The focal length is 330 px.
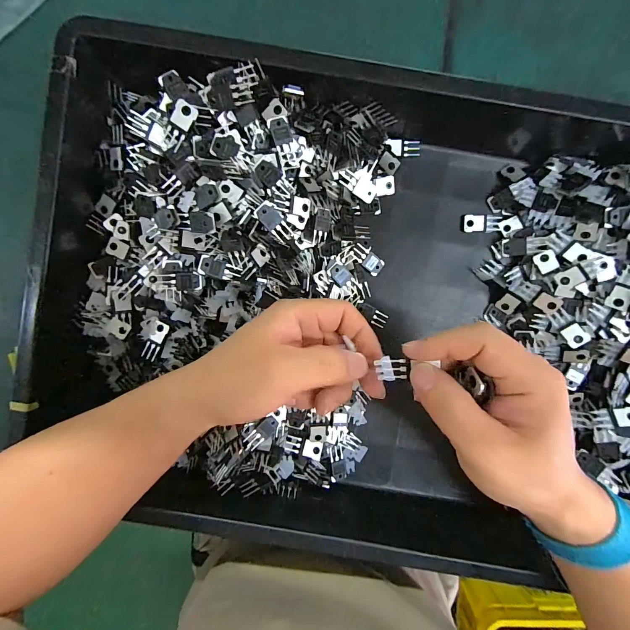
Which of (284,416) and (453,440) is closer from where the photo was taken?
(453,440)

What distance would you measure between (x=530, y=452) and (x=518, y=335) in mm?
157

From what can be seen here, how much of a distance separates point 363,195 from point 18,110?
13.92 inches

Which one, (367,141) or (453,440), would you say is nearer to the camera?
(453,440)

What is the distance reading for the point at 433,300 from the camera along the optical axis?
31.6 cm

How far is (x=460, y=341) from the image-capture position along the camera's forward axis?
0.185 metres

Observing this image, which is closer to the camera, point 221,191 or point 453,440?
point 453,440

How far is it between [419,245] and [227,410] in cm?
23.0

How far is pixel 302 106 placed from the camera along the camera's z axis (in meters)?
0.268

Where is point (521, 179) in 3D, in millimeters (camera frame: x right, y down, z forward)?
(185, -122, 299)

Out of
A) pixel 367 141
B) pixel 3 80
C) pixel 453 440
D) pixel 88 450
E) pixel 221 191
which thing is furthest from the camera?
pixel 3 80

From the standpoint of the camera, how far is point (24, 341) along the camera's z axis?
0.832 ft

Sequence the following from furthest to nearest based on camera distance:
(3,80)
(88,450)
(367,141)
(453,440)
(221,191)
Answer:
(3,80) > (367,141) > (221,191) > (88,450) > (453,440)

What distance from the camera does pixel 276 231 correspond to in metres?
0.268

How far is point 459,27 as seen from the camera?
1.000 ft

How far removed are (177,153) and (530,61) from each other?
1.079 feet

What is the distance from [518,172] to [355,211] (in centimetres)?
15.1

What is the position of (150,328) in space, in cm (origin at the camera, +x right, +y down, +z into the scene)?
(-14.4, 1.2, 29.1)

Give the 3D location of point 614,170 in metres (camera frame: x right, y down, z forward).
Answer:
(0.248, -0.119, 0.274)

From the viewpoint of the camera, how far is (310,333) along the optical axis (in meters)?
0.216

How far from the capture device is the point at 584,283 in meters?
0.275

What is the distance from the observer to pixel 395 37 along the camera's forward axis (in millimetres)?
310

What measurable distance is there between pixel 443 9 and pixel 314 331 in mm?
326
